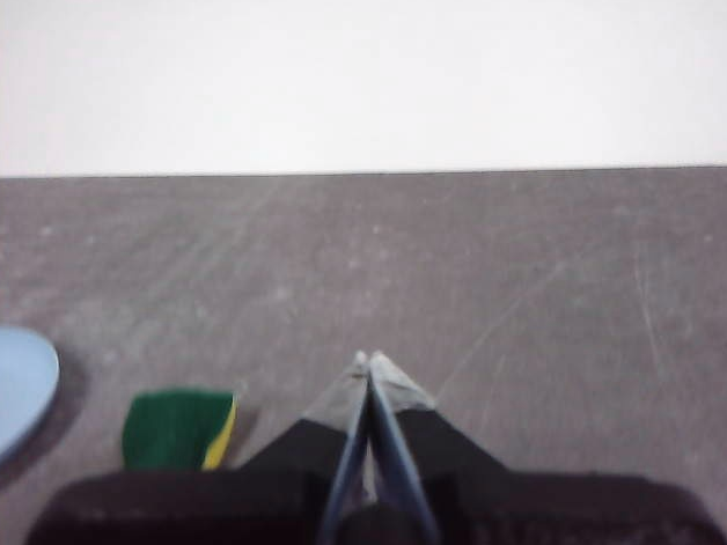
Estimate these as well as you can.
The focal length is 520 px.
(1) I need to know if the spot at pixel (43, 89) is closer than 16 inches to the camera. (yes/no)
Solution: No
(2) Tell me whether the plate located at (16, 388) is closer to the camera than the sponge located at (178, 428). (yes/no)
Solution: No
(3) is the camera less than 10 inches away from the spot at pixel (8, 294)
(yes/no)
Solution: No
(4) Please tell me whether the spot at pixel (653, 439) or the spot at pixel (42, 10) is farther from the camera. Answer in a sentence.
Solution: The spot at pixel (42, 10) is further away.
(5) Let me know whether the spot at pixel (198, 32) is farther from the camera than 20 inches. (yes/no)
Solution: Yes
(6) Depth to the spot at pixel (456, 17), please. Answer in a sentence.
Solution: That's 26.6 inches.
(7) Report the depth value at the spot at pixel (435, 105). Tell me briefly.
Solution: About 28.8 inches.
